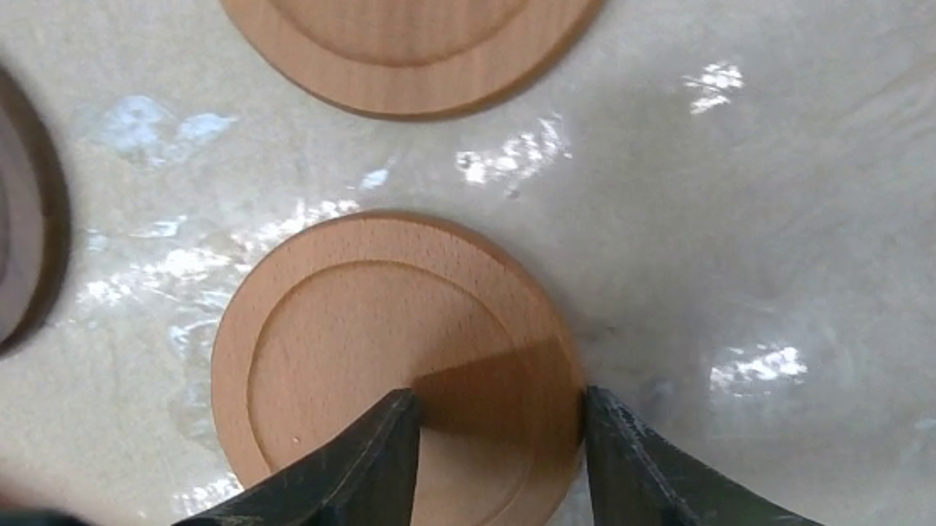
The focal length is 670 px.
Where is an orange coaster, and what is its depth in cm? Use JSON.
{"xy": [376, 304], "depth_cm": 15.0}
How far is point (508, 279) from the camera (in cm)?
14.3
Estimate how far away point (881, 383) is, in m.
0.14
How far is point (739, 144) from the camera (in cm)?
13.4
